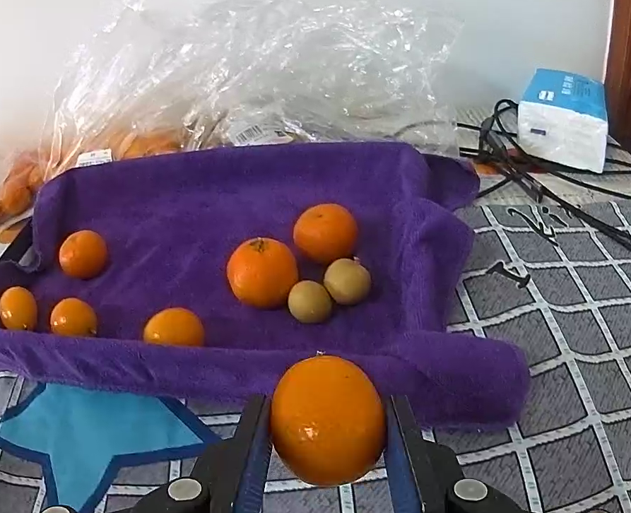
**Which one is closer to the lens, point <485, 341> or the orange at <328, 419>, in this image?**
The orange at <328, 419> is nearer the lens.

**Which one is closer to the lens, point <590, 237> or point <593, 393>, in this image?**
Point <593, 393> is nearer the lens.

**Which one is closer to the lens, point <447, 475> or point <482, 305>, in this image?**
Point <447, 475> is nearer the lens.

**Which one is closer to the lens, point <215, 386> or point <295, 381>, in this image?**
Point <295, 381> is nearer the lens.

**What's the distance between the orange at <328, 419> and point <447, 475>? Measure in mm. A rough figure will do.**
Straight line: 33 mm.

